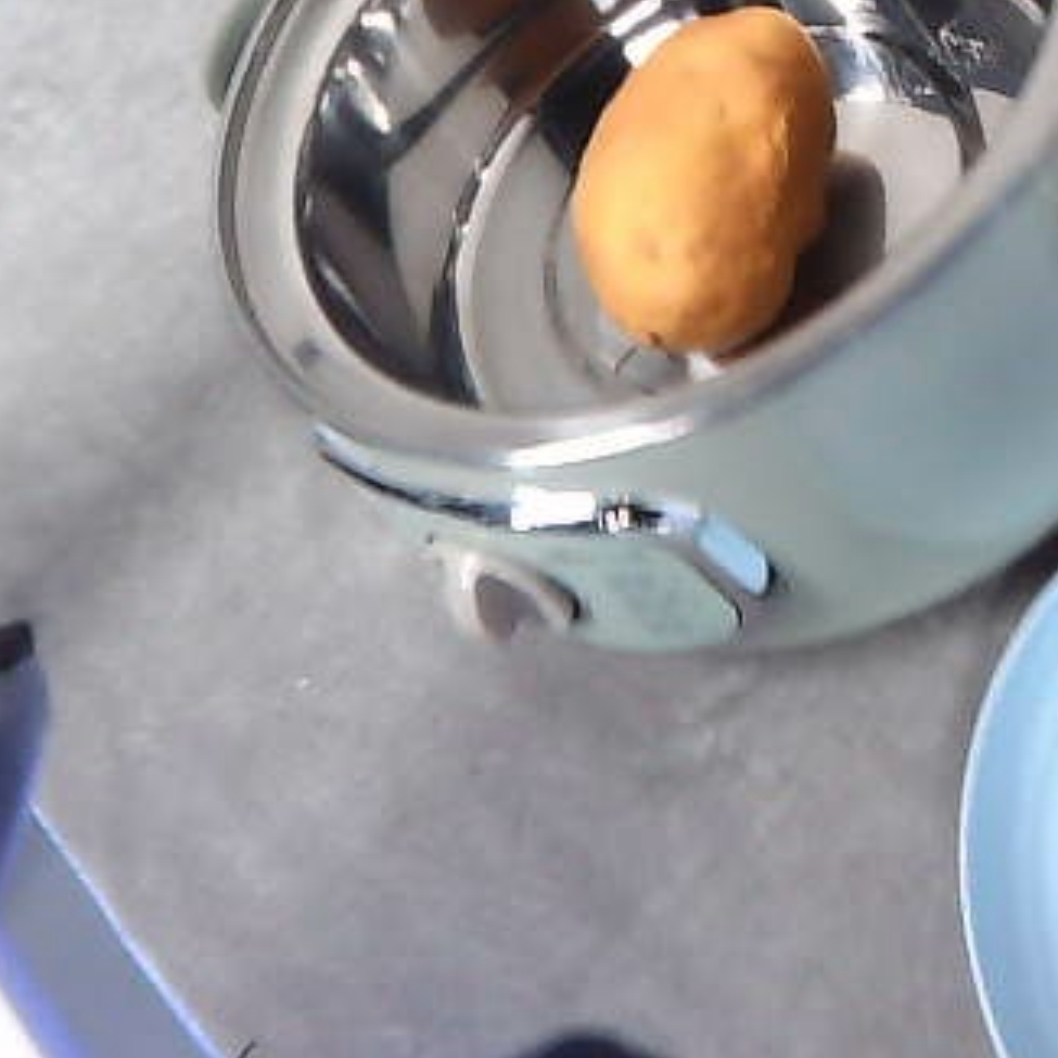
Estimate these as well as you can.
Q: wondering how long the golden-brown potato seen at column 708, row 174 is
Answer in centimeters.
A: 9.4 cm
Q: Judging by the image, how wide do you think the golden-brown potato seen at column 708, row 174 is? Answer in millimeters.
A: 64 mm
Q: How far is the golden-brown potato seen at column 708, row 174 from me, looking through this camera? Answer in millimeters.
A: 360 mm
